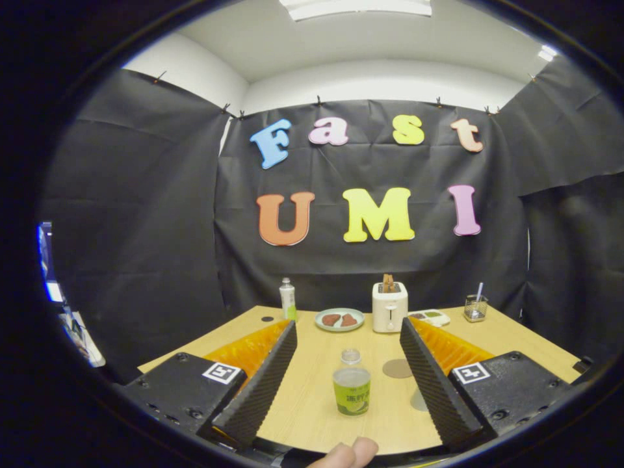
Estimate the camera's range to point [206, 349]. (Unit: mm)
455 millimeters.
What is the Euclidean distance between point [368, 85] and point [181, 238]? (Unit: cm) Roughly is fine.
155 centimeters.
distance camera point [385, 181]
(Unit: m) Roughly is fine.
0.98 meters.
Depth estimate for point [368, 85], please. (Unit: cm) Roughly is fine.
105 centimeters.
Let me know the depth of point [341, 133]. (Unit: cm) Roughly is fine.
105 centimeters.
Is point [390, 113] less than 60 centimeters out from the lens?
No.
